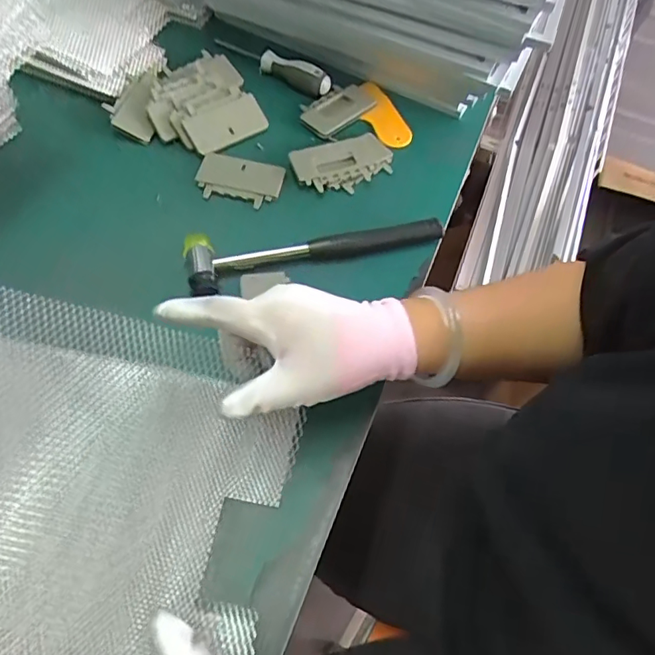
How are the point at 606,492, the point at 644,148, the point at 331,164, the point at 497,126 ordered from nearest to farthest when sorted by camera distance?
the point at 606,492, the point at 331,164, the point at 497,126, the point at 644,148

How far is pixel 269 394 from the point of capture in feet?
1.191

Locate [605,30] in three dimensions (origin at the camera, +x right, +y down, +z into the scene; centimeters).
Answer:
(54.7, -58.5, 104.4)

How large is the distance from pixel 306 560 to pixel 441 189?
1.320 ft

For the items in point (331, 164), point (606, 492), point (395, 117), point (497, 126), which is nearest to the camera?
point (606, 492)

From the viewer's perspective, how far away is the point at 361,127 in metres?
0.583

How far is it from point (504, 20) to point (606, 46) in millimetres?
684

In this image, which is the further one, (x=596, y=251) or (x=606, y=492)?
(x=596, y=251)

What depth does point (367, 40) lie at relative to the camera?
0.563 metres

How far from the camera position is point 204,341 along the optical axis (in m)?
0.386

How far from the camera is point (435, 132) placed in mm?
604

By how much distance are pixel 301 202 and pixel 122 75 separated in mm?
246

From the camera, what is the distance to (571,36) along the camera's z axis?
107.7 centimetres

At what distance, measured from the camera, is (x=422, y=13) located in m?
0.518

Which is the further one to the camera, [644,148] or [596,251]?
[644,148]

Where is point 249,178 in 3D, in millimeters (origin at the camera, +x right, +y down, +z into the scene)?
(-79, -151, 539)

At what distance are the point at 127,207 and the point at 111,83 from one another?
0.150 metres

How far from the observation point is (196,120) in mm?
554

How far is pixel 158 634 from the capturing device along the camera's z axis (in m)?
0.296

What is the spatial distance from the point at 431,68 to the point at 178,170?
0.290m

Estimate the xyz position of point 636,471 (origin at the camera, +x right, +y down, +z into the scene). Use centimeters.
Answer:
(14.4, 6.7, 24.8)

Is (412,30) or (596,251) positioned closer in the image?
(596,251)

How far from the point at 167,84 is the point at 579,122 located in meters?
0.663
